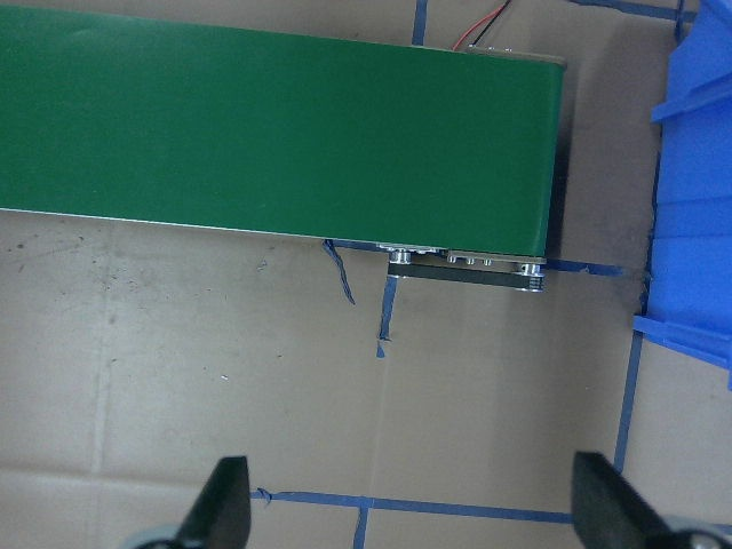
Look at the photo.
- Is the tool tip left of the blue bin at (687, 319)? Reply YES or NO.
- YES
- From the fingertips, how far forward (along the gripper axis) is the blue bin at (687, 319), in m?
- approx. 0.270 meters
